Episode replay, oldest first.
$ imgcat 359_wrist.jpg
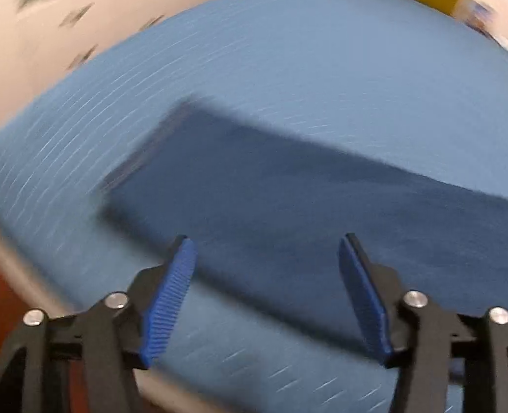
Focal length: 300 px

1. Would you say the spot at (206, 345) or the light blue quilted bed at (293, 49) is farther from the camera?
The farther one is the light blue quilted bed at (293, 49).
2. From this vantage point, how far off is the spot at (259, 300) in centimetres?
Roughly 22.1 cm.
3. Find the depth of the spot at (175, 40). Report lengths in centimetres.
It's about 48.9 cm away.
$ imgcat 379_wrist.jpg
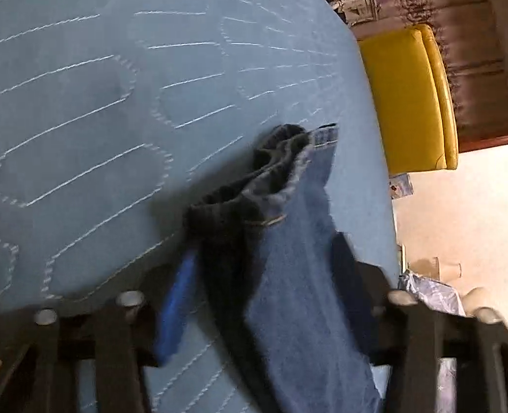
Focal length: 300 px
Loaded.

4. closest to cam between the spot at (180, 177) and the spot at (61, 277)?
The spot at (61, 277) sits closer.
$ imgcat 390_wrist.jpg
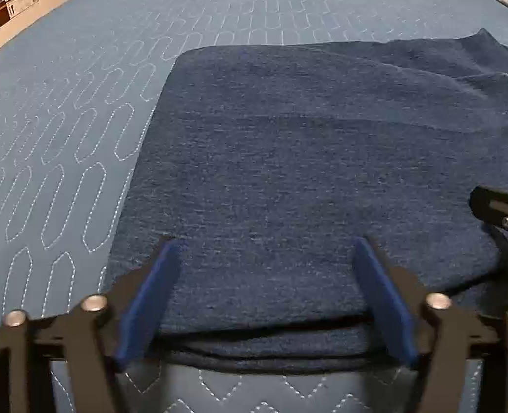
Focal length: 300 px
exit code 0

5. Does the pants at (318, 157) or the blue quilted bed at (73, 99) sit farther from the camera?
The blue quilted bed is more distant.
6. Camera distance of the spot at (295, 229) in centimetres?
Approximately 14.0 cm.
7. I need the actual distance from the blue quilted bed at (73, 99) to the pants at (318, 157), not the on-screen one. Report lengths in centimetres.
I get 23.3 cm.
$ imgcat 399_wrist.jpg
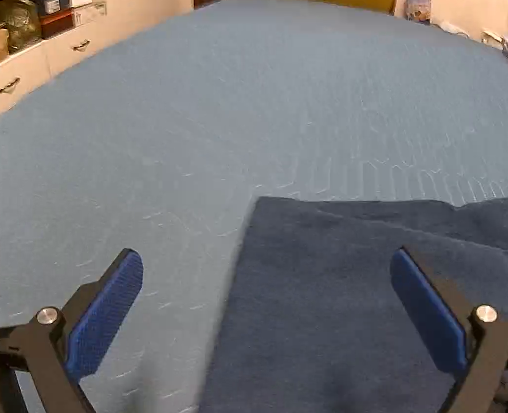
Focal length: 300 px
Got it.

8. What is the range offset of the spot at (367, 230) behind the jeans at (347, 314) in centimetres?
The spot at (367, 230) is farther by 5.1 cm.
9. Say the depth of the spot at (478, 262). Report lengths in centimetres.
I'd estimate 20.9 cm.
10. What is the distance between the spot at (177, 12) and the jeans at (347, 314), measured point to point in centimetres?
Around 247.8 cm, point to point.
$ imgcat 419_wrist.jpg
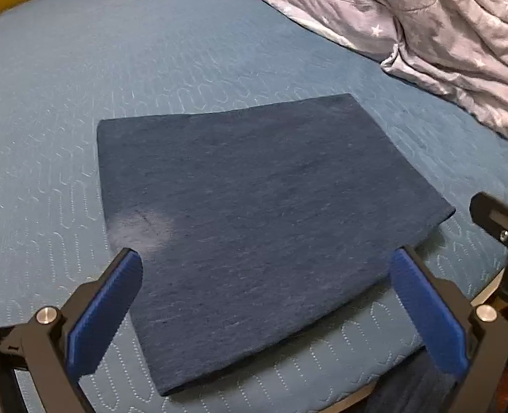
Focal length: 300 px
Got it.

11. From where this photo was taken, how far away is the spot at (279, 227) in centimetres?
Maybe 26.8 cm.
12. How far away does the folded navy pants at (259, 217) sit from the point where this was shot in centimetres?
I'd estimate 27.4 cm.
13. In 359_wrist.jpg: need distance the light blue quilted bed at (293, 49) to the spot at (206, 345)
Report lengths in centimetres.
I get 50.9 cm.
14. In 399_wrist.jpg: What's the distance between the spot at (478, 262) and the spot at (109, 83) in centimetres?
~59.3 cm
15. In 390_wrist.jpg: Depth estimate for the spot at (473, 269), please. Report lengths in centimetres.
That's 11.5 cm.
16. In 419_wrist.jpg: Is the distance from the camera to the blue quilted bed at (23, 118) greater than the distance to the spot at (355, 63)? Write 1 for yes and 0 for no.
0
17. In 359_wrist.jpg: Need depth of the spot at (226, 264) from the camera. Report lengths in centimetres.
I'd estimate 23.4 cm.
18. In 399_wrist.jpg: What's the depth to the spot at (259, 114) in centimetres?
It's 39.2 cm away.
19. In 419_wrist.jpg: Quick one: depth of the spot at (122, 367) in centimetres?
Depth: 21.7 cm.
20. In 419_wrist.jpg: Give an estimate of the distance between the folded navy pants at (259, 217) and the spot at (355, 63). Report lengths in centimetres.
~43.3 cm
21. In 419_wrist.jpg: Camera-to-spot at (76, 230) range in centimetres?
It's roughly 29.2 cm from the lens.
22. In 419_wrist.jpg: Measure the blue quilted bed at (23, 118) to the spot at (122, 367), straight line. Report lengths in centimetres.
That's roughly 44.3 cm.
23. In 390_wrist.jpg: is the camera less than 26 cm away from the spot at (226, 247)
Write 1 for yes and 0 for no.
1
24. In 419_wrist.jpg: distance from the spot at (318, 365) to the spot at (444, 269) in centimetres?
Around 17.3 cm.
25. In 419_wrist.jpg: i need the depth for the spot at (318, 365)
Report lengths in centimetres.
That's 23.7 cm.
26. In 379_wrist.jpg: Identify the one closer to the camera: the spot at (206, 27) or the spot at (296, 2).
Looks like the spot at (206, 27).
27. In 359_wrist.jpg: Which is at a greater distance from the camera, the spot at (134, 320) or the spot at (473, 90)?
That's the spot at (473, 90).
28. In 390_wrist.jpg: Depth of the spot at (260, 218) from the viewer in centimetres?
Somewhere near 14.6 cm.
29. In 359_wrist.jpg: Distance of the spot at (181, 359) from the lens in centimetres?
About 19.7 cm from the camera.
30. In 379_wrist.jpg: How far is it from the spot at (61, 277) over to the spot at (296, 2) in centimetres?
Straight line: 51.3 cm.
